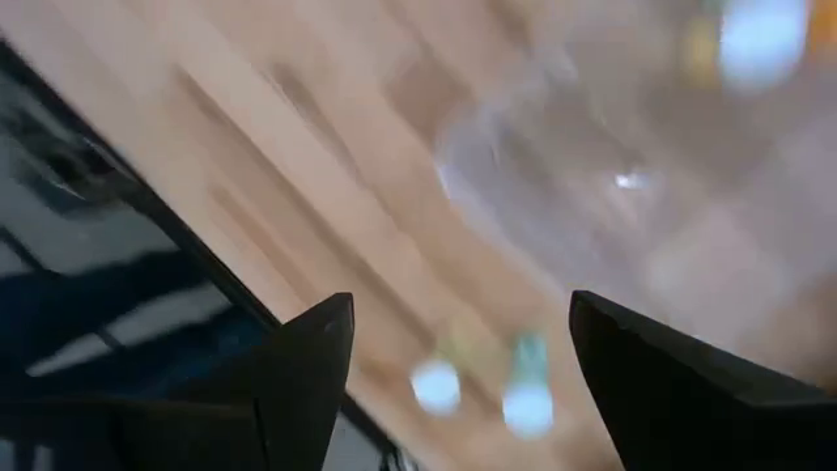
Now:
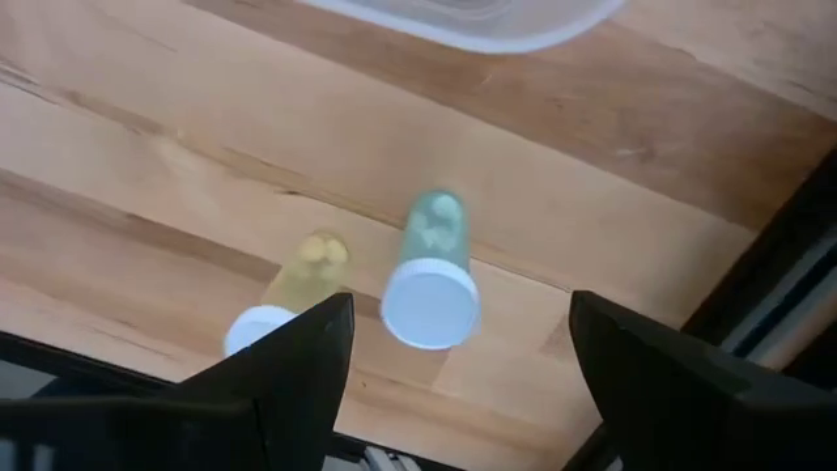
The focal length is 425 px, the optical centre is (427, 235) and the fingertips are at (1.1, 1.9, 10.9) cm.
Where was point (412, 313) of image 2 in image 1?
[519, 402]
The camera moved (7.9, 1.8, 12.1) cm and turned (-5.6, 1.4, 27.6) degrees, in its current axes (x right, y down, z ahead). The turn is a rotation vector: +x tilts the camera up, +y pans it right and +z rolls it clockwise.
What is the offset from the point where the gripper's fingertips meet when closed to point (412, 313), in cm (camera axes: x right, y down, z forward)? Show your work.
Match in image 1: (519, 402)
Lens distortion: small
Corrected for the turn = (519, 402) rotated by (5.6, -1.4, -27.6) degrees = (561, 300)
Parallax in x = 561 - 412 = 149 px
Pixels from centre = 561 - 427 = 134 px
Depth = (focal length · move right - pixels from centre · move ahead) / parallax = (425 · 7.9 - 134 · 12.1) / 149 = (3357.5 - 1621.4) / 149 = 1736.1 / 149 = 11.7 cm
Right of the camera = (x - centre x) · depth / focal length = (412 - 427) · 11.7 / 425 = -0.4 cm
Down from the camera = (y - centre y) · depth / focal length = (313 - 235) · 11.7 / 425 = 2.1 cm
Offset = (right, down, depth) - fingertips = (-0.4, 2.1, 11.7) - (1.1, 1.9, 10.9) = (-1.5, 0.2, 0.8) cm
Between the fingers? maybe
